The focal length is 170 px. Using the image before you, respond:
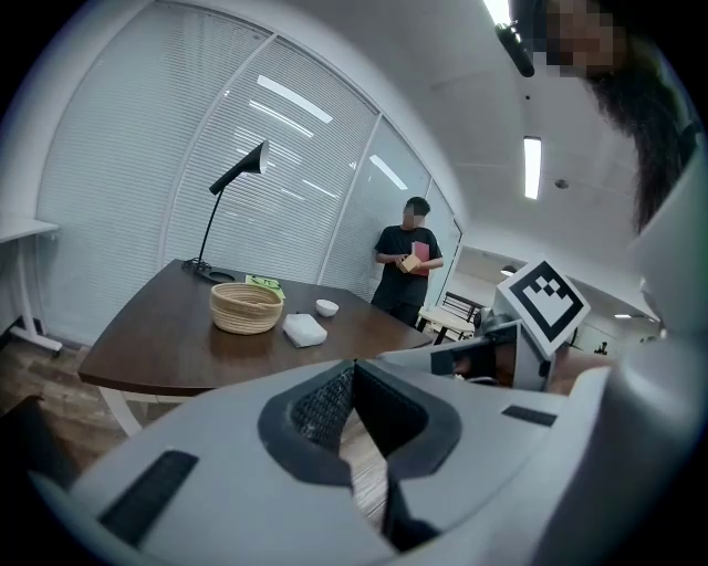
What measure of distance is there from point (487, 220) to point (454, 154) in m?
1.76

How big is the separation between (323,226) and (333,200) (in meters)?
0.21

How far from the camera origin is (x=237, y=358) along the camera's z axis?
0.948 ft

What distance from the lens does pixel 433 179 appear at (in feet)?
6.20

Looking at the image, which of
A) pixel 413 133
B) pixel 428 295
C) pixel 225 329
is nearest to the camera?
pixel 225 329

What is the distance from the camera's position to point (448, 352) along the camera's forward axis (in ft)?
0.34

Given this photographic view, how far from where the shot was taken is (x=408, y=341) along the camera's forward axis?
0.72 metres

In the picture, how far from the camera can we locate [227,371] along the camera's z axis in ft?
0.81

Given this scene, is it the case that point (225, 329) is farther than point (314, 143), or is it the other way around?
point (314, 143)

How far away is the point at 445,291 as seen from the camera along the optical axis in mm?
3437

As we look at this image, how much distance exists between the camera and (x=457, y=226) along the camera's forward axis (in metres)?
2.98

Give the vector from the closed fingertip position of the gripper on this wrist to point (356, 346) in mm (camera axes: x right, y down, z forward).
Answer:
(2, 170, 425)

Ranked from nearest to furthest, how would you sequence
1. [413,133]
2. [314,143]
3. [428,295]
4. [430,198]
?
[314,143] → [413,133] → [430,198] → [428,295]

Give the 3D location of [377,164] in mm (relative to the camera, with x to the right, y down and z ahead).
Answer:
(214, -1036, 1307)

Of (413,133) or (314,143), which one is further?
(413,133)

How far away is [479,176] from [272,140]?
364.2cm

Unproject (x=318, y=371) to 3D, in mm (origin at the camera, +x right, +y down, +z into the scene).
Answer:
(-21, 54, 89)

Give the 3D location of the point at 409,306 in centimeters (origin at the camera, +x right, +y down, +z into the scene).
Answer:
(50.3, 24.1, 144.6)

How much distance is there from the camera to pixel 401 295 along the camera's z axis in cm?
143.1

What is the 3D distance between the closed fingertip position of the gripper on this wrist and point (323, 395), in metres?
0.04

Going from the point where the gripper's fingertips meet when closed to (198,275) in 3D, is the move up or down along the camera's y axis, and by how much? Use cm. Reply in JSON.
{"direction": "up", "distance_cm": 7.1}

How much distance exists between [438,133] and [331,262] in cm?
233.6

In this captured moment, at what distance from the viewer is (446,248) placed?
288.8 cm

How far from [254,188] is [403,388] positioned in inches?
44.29

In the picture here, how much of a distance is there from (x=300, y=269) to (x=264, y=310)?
2.672ft

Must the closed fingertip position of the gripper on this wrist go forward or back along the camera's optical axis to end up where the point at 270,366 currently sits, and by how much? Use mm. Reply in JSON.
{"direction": "forward", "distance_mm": 203}

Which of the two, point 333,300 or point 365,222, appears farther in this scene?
point 365,222
